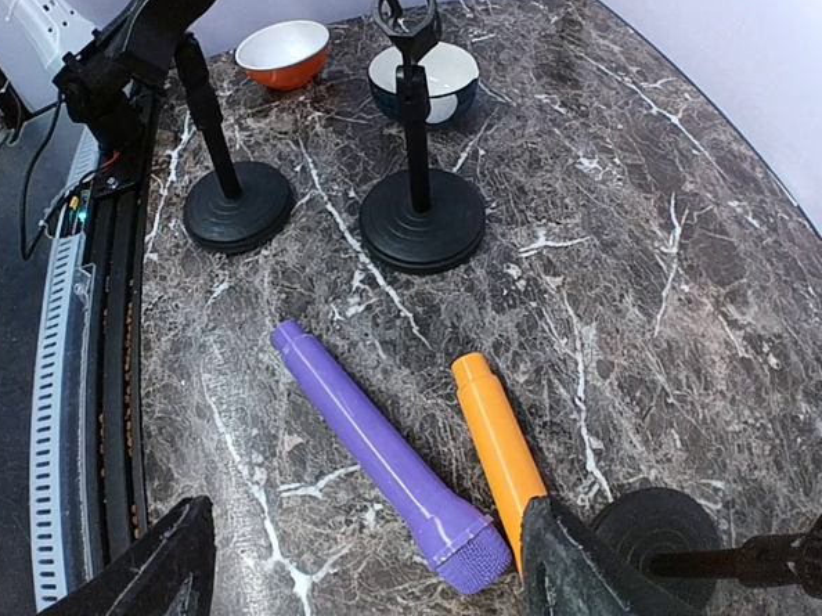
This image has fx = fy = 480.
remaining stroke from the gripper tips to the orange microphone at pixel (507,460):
14 cm
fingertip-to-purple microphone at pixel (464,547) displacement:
Right 6 cm, down 15 cm and forward 9 cm
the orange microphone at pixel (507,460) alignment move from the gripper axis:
Right 9 cm and down 13 cm
